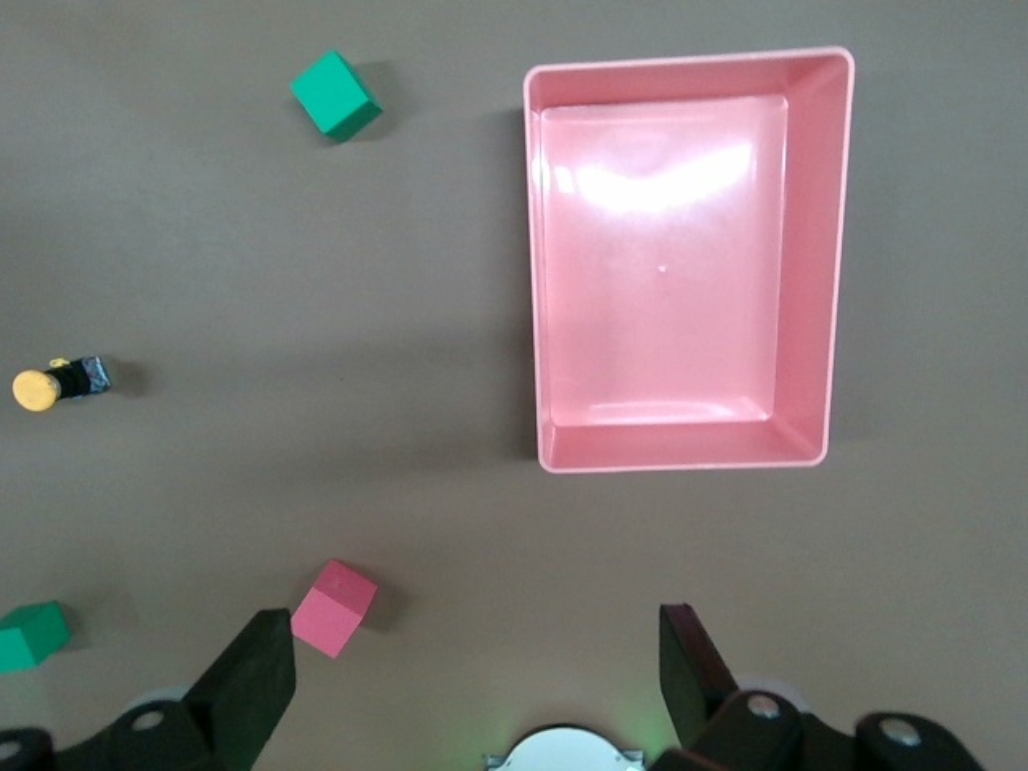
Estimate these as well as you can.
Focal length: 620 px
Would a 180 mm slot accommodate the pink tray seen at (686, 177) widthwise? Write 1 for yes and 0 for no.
0
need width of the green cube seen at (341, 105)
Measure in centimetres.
~5.1 cm
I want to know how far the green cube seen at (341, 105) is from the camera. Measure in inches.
~20.3 in
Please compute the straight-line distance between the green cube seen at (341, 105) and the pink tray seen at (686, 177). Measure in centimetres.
~30.6 cm
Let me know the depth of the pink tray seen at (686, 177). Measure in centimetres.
~55.8 cm
